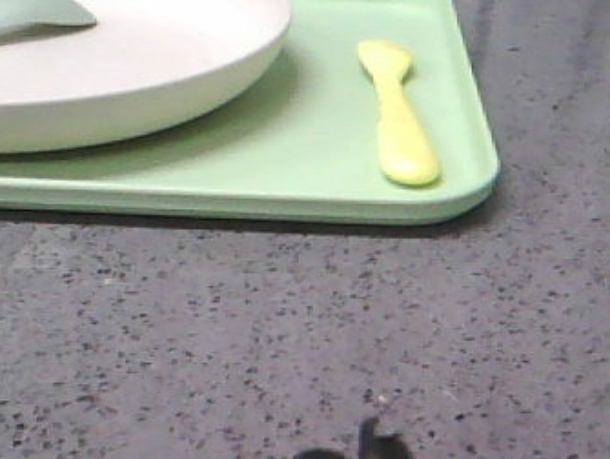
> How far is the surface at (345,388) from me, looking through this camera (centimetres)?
22.9 centimetres
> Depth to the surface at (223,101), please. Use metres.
0.353 metres
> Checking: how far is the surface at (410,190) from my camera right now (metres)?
0.321 metres
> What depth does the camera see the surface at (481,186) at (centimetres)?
29.9 centimetres
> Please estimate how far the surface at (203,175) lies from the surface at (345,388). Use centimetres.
12.6 centimetres
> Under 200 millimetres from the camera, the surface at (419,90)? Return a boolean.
false
